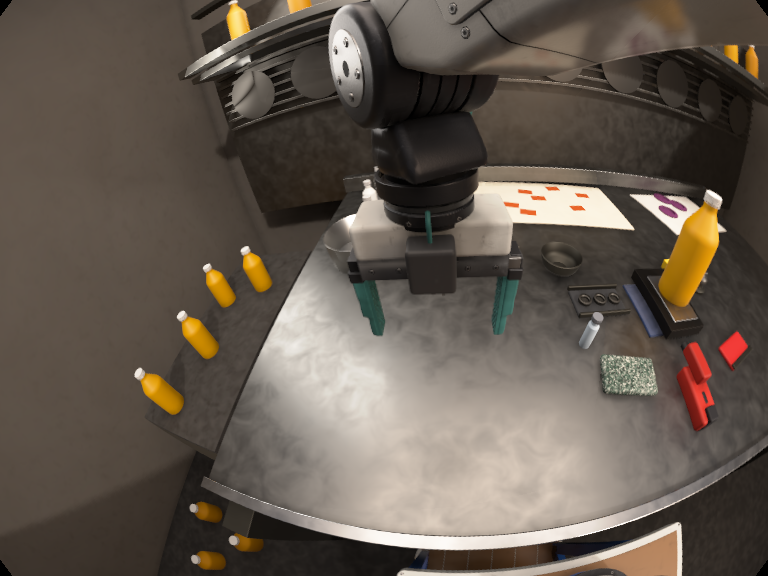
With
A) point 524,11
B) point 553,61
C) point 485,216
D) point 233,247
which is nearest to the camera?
point 524,11

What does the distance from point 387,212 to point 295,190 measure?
4.883ft

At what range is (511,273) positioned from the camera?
0.205 metres

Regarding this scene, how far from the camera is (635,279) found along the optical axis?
54.8cm

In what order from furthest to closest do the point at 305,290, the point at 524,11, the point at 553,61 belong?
the point at 305,290 > the point at 553,61 > the point at 524,11

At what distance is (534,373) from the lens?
477mm

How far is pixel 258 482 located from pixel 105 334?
3.616 feet

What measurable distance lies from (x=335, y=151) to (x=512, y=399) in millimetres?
1330

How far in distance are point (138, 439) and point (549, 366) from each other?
1691mm

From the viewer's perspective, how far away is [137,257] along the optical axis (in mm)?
1012

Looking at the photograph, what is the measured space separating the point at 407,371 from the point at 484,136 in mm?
1150

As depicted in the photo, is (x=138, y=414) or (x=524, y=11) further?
(x=138, y=414)

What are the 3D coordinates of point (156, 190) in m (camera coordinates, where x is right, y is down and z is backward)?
(-1.198, -0.514, -1.093)

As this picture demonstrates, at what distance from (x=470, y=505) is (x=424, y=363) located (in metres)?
0.288

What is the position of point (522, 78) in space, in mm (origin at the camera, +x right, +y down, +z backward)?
(618, -934, -915)

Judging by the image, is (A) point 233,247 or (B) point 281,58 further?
(A) point 233,247

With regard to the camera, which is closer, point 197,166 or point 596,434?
point 596,434

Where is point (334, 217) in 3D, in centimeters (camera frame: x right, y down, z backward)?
(-20.1, -28.6, -111.4)

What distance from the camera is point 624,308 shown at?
0.514 metres

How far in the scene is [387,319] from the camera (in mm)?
654

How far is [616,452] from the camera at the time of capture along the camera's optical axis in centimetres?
31.3

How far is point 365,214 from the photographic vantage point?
202 mm

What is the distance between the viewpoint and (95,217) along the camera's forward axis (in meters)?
0.753
